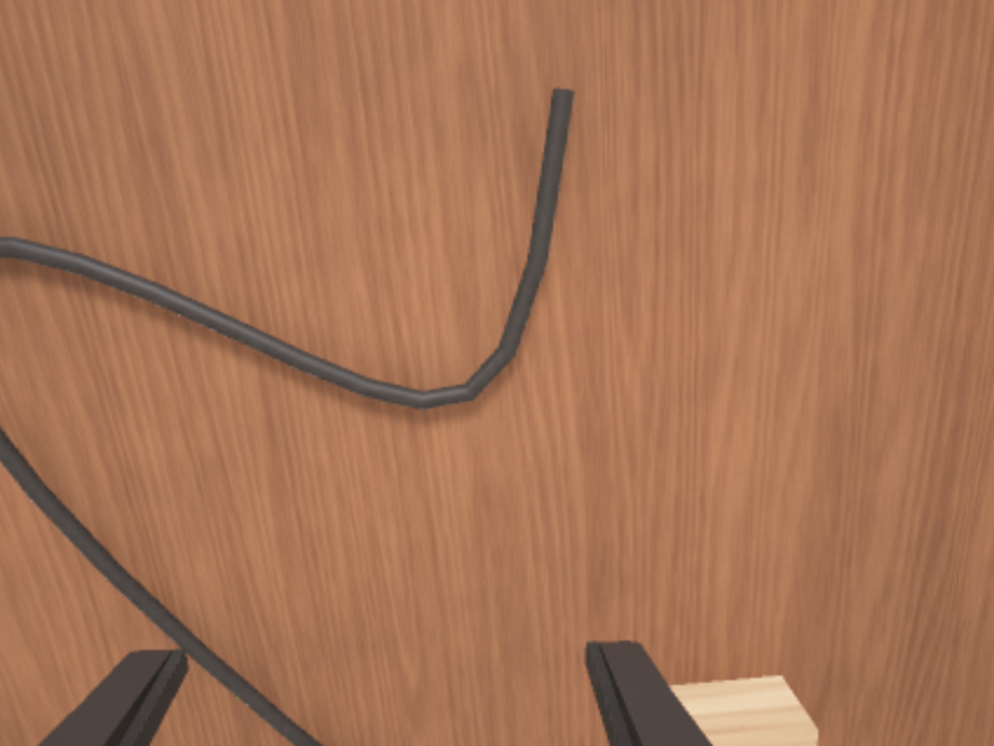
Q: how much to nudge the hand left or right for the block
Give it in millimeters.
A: 100 mm right.
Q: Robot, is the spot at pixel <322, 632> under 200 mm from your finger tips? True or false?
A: True.
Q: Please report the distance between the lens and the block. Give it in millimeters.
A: 190 mm.
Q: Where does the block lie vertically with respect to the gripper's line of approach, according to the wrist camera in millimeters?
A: 78 mm down.
